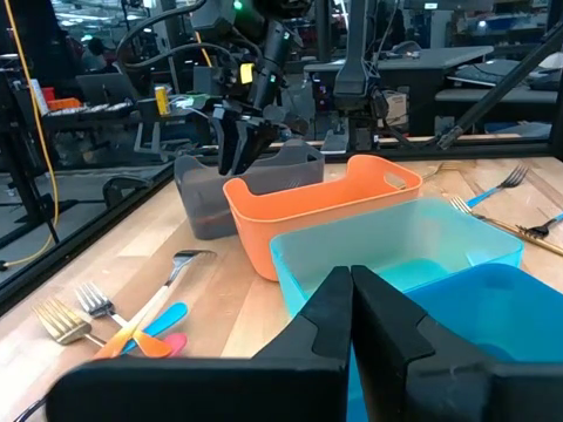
(1) Do you think the spot at 514,270 or the spot at 201,243 is closer to the camera?
Options: the spot at 514,270 | the spot at 201,243
Solution: the spot at 514,270
(2) Do you think the spot at 277,58 or the spot at 88,188 is closer to the camera?
Options: the spot at 277,58 | the spot at 88,188
Solution: the spot at 277,58
(3) Do you think the spot at 29,280 or the spot at 107,340 is closer to the camera?
Options: the spot at 29,280 | the spot at 107,340
Solution: the spot at 107,340
(4) Depth estimate for the spot at 554,224, please.
Options: 16.0 cm | 43.6 cm | 26.4 cm
Solution: 43.6 cm
(5) Estimate, in the real 3D scene, the distance from the spot at 514,270 to the spot at 107,340.
Options: 33.8 cm | 59.1 cm
Solution: 33.8 cm
(6) How far are the spot at 88,188 and the spot at 201,243 from each other?
Options: 343.3 cm | 1364.6 cm | 684.5 cm | 2720.4 cm
Solution: 343.3 cm
